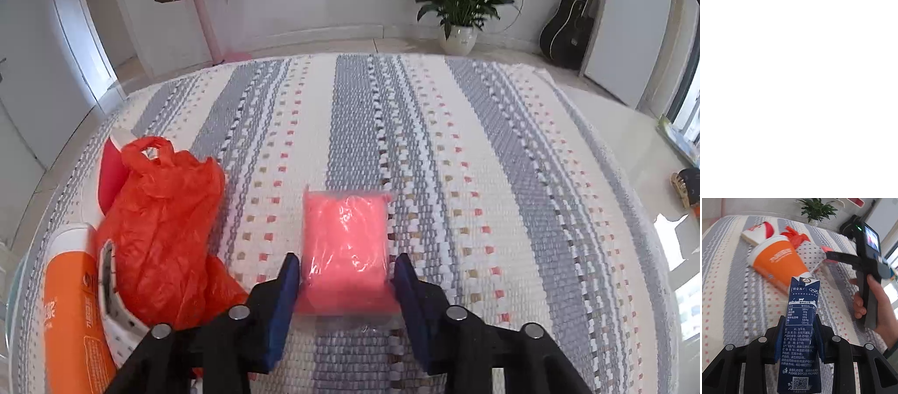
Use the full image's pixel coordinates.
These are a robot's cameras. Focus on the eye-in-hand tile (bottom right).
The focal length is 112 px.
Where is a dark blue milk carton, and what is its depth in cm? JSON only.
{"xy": [800, 339], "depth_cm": 9.1}
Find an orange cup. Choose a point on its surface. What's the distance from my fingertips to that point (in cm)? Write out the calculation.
Where the fingertips would meet: at (799, 319), depth ≈ 13.1 cm
Orange cup: at (780, 263), depth ≈ 18.1 cm
Ahead = object depth - fingertip depth = 18.1 - 13.1 = 5.0 cm
Right of the fingertips ≈ -3.3 cm
Down from the fingertips ≈ -8.0 cm
Distance = √(ahead² + right² + down²) = √(5.0² + (-3.3)² + (-8.0)²) = 10.0 cm
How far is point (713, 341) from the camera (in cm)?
11.2
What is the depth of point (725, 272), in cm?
18.0
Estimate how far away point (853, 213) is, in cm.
145.8
